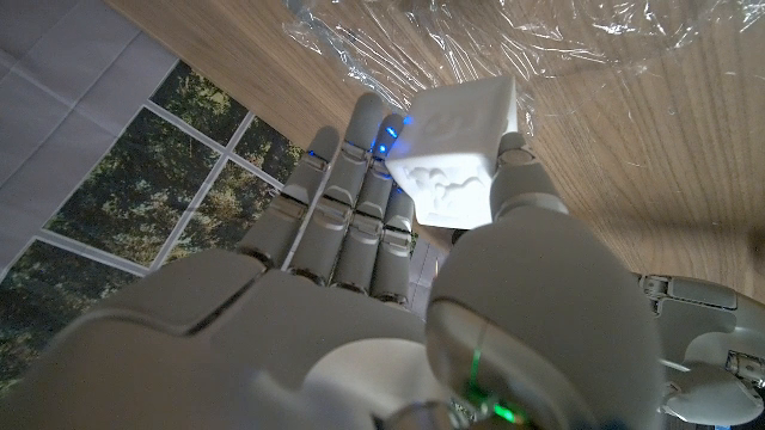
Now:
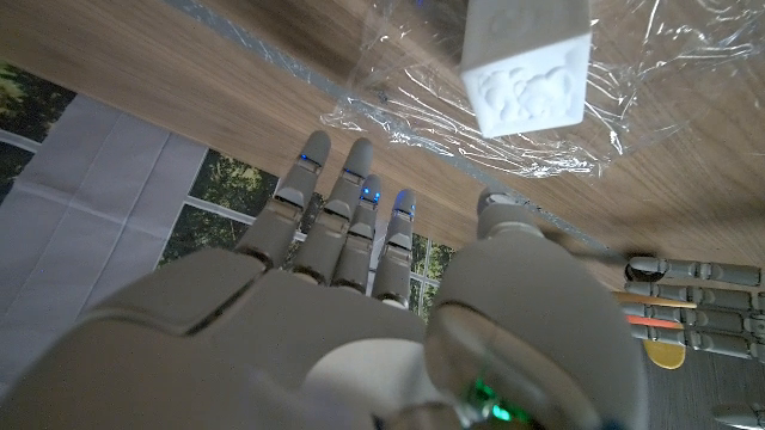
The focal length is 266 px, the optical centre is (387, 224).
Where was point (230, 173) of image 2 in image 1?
[198, 91]
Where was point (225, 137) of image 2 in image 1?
[199, 51]
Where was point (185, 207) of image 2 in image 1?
[144, 110]
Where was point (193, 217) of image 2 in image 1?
[150, 123]
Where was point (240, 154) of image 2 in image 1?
[212, 74]
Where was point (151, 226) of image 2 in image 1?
[102, 118]
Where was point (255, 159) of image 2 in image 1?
[227, 83]
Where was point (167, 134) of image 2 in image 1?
[137, 31]
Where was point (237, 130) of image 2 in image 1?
[211, 44]
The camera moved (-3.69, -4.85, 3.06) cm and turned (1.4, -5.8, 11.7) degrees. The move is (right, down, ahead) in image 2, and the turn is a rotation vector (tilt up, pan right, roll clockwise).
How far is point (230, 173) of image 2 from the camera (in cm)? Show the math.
In image 1: (198, 91)
Lens distortion: small, but non-square pixels can throw off triangulation
Depth by eye ≈ 42.7 cm
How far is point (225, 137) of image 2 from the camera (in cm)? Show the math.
In image 1: (199, 51)
Lens distortion: small, but non-square pixels can throw off triangulation
Depth by eye ≈ 37.0 cm
